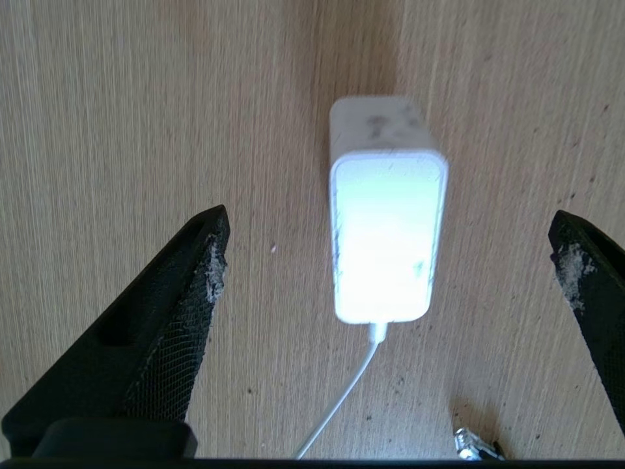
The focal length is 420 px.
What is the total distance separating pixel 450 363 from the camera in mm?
202

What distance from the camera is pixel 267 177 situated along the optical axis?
189mm

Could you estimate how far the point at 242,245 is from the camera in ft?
0.641

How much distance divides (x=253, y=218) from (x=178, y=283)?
0.354ft

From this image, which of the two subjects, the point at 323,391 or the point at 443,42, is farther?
the point at 323,391

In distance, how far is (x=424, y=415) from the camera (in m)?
0.210

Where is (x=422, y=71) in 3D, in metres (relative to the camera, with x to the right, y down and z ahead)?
(0.045, -0.066, 0.169)

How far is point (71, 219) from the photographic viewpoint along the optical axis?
197 mm

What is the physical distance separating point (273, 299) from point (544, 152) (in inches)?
5.41

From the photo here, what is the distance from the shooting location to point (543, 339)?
0.639 ft

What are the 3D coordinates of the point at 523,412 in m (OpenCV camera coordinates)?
(0.108, 0.091, 0.206)

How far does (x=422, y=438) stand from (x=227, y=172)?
0.537 feet

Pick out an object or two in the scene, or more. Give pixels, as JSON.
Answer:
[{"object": "adapter", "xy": [386, 244]}, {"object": "cord", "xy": [341, 397]}]

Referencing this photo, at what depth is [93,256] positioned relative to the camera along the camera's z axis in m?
0.200

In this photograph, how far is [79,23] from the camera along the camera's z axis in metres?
0.179

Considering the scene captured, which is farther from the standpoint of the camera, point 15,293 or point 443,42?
point 15,293

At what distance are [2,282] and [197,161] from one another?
106mm

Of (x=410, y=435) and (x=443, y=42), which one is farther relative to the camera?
(x=410, y=435)
